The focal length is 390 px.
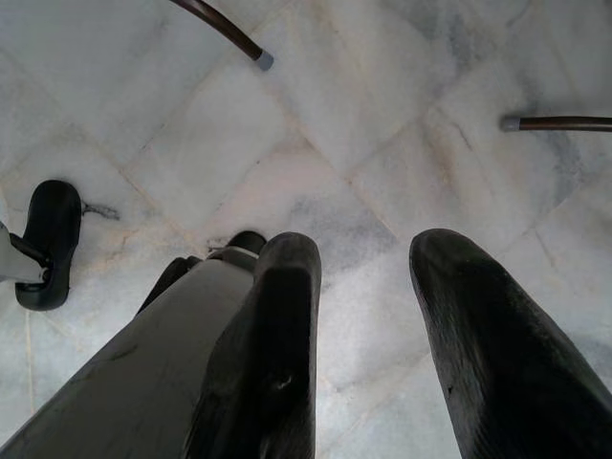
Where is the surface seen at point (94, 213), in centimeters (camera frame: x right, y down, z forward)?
(-32.8, -1.7, 59.8)

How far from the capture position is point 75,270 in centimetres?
60.2

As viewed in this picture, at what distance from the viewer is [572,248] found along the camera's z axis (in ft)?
2.229

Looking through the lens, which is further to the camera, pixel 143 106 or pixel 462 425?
pixel 143 106

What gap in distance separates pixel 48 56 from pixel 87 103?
8.6 cm

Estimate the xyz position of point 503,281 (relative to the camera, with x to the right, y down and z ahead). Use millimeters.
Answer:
(36, 10, 71)

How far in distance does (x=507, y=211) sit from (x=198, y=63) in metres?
0.563

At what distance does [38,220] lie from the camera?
22.14 inches

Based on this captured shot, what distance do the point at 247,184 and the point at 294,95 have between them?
0.159 m

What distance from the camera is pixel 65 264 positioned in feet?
1.912

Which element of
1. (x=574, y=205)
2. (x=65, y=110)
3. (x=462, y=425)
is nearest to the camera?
(x=462, y=425)

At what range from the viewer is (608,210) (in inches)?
27.00

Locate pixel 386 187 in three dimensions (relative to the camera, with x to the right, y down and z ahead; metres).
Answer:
(0.133, -0.061, 0.636)

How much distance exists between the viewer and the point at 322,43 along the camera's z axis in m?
0.613

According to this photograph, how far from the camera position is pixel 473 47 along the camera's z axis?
64.0cm

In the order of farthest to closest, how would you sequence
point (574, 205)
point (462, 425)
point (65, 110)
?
point (574, 205) > point (65, 110) > point (462, 425)

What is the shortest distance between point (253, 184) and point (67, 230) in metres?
0.286

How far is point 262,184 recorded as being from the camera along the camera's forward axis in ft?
2.017

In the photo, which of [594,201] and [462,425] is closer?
[462,425]

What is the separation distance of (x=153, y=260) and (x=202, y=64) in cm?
31.4

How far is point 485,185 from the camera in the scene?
2.148 feet

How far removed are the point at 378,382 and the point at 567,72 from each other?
0.622 meters
